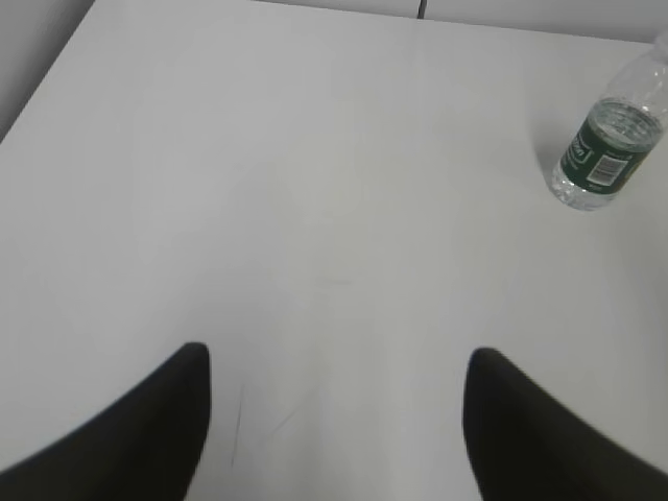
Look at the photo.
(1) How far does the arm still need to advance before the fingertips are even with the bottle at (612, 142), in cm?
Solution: 31.5
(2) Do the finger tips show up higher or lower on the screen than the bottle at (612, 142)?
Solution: lower
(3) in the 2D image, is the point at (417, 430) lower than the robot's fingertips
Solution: yes
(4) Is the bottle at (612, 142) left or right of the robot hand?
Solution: right
